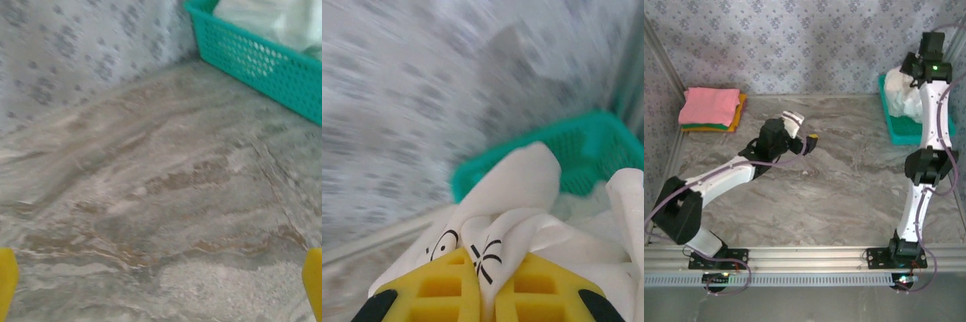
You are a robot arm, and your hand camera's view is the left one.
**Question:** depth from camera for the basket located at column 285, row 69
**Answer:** 42.5 centimetres.

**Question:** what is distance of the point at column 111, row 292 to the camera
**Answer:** 28.8 centimetres.

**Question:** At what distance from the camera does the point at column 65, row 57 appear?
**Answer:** 44.7 centimetres.

